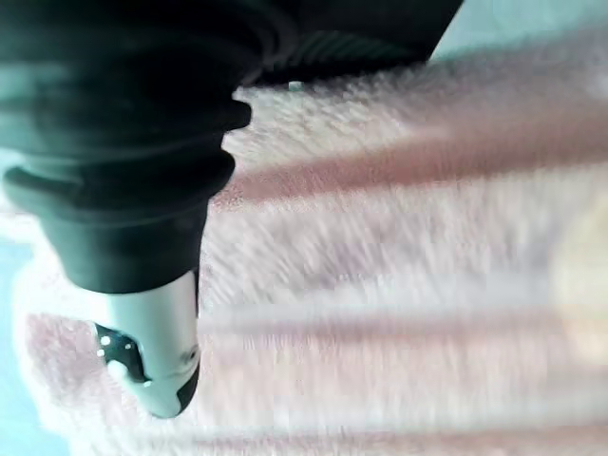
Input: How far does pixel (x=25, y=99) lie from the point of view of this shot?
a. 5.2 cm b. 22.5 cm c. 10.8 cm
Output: a
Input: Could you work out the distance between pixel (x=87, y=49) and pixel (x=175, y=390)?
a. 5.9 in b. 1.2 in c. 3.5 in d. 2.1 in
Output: c
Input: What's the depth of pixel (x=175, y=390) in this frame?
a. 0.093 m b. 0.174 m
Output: a
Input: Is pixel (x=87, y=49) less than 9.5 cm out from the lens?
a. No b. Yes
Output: b
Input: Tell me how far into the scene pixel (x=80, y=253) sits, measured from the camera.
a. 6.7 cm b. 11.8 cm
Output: a
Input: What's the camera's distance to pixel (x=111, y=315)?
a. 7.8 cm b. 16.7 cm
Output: a
